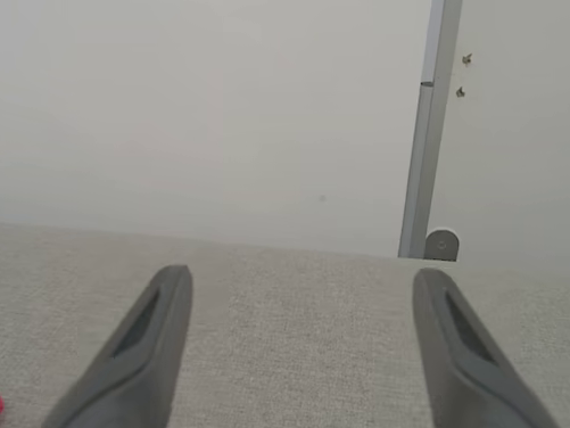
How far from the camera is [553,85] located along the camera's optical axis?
1.949 ft

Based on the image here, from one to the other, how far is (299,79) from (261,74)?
0.139 ft

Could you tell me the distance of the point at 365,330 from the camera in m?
0.350

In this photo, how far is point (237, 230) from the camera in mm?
696

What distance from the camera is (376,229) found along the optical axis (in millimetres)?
677

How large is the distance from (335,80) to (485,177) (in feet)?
0.705

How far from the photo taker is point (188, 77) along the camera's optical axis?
61.6cm

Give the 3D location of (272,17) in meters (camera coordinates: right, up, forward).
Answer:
(-0.013, 0.203, 0.574)

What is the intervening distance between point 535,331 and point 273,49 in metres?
0.380

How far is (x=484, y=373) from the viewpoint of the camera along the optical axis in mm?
80

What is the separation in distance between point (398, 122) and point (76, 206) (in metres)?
0.403

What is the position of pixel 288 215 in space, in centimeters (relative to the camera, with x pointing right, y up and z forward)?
(0.5, -0.3, 68.2)

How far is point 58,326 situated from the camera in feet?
1.126

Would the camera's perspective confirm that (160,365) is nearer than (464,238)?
Yes

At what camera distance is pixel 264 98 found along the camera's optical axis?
24.29 inches

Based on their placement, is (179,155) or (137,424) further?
(179,155)

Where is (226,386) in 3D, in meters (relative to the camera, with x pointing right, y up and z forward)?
(-0.031, -0.092, 0.304)

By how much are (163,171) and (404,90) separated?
0.969 ft

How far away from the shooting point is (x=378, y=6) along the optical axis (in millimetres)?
555

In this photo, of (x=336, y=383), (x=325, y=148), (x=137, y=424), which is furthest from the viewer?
(x=325, y=148)

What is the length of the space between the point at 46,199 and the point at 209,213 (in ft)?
0.669

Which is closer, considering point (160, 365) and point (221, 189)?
point (160, 365)

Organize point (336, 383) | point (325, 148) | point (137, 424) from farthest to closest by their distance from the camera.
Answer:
point (325, 148) > point (336, 383) > point (137, 424)
